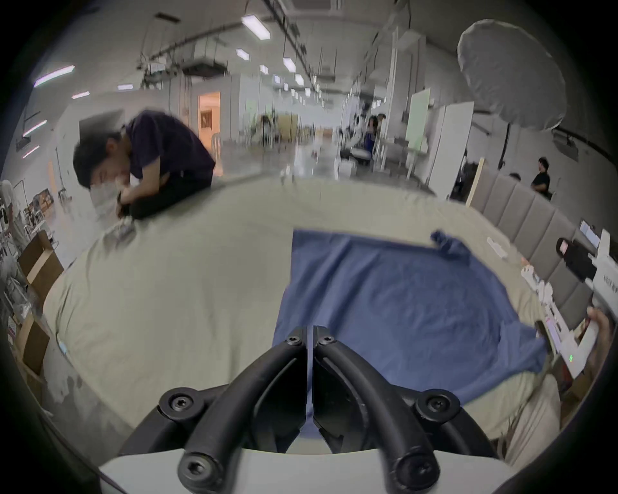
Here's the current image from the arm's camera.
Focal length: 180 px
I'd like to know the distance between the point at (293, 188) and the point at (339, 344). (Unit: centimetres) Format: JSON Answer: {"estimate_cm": 76.6}
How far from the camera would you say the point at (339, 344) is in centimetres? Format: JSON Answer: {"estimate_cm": 8.1}
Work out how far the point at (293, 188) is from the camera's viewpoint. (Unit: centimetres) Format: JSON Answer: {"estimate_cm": 77.9}
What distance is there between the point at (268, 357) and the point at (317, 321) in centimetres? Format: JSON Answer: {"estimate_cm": 21.8}
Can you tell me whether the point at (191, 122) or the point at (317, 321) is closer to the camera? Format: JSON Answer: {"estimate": "point at (317, 321)"}
